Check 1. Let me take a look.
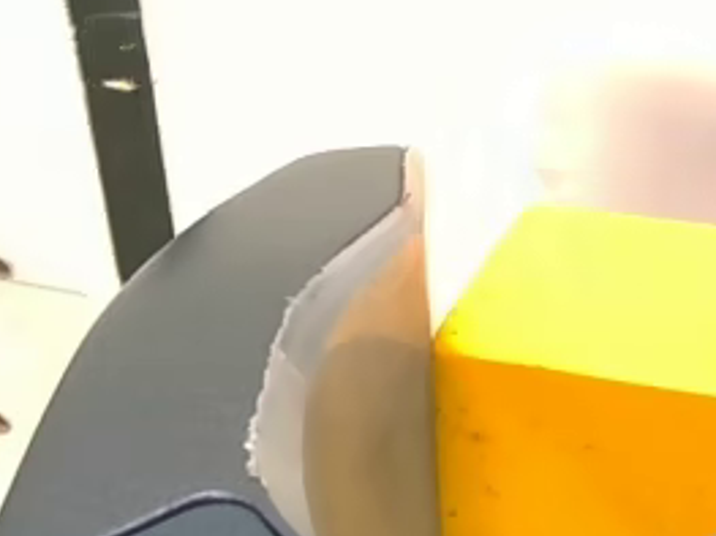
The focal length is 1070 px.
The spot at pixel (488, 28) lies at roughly 22.6 centimeters from the camera.
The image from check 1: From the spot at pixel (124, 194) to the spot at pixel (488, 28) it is 11.1 centimeters.
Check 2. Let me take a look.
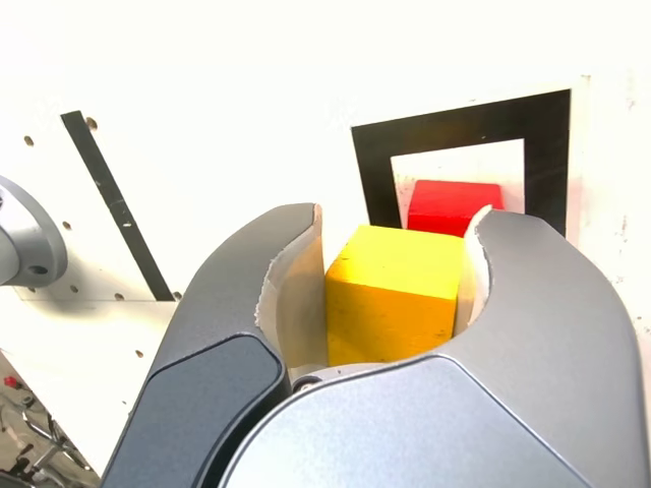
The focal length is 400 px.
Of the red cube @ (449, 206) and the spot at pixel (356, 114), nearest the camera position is the red cube @ (449, 206).
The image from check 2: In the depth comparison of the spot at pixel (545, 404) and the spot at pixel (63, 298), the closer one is the spot at pixel (545, 404).
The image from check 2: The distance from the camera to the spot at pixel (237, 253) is 9.5 centimeters.
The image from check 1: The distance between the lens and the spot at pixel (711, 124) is 22.3 centimeters.
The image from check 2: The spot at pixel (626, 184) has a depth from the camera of 17.6 centimeters.
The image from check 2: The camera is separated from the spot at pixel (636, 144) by 16.8 centimeters.
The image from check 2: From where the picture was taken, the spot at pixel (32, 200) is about 30.5 centimeters away.
